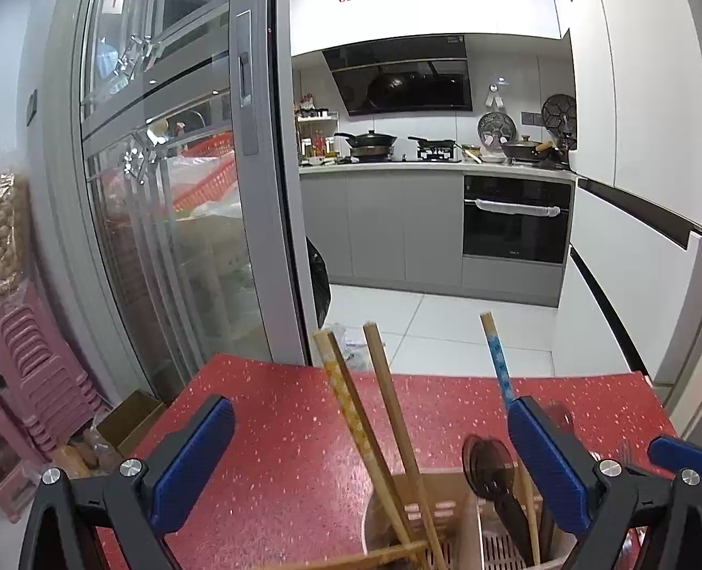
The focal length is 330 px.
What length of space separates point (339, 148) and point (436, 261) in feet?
3.488

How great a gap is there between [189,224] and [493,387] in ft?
2.036

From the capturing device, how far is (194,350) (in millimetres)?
676

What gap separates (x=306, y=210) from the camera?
80.78 inches

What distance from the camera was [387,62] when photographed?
5.594 ft

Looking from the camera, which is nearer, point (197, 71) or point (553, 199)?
point (197, 71)

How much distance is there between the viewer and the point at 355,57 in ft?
5.667

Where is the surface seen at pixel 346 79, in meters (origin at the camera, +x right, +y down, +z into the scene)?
(-0.048, -1.406, 1.932)

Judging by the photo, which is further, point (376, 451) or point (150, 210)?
point (150, 210)

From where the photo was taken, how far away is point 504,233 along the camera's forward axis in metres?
1.596

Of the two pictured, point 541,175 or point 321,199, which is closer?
point 541,175

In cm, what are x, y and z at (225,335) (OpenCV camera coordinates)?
(-28.7, 11.2, 70.6)

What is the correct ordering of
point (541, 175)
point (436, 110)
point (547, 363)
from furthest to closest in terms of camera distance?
1. point (436, 110)
2. point (541, 175)
3. point (547, 363)

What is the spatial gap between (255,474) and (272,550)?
103 mm

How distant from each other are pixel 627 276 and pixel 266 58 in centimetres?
79.7

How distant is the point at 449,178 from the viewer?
1616 millimetres

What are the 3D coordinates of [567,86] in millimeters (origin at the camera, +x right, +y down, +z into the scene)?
(1349, -1308, 1477)

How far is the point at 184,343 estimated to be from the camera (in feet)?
2.234

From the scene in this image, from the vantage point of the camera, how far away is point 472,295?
1.811 metres

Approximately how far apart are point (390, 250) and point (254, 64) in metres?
1.617

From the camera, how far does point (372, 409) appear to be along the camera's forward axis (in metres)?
0.413

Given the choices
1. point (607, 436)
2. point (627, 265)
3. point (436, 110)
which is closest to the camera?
point (607, 436)

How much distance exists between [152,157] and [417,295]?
5.391 ft
